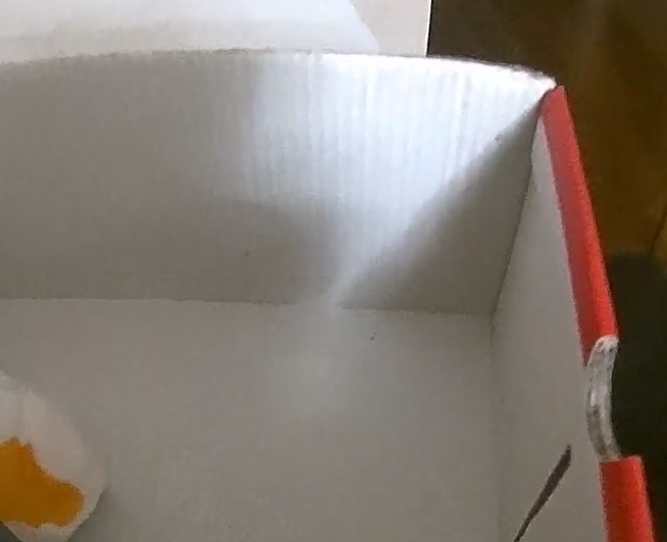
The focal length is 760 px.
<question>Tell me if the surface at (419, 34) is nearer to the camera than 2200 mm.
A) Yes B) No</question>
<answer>A</answer>
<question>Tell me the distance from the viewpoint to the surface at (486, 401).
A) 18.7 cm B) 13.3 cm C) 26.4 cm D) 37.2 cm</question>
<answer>C</answer>
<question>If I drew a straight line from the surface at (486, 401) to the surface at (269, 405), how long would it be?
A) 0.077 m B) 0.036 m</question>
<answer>A</answer>
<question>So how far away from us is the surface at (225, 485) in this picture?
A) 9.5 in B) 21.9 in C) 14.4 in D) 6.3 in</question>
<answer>A</answer>
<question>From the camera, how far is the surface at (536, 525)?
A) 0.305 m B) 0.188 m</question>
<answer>B</answer>
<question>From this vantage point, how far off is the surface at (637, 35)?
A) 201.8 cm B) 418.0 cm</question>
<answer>A</answer>
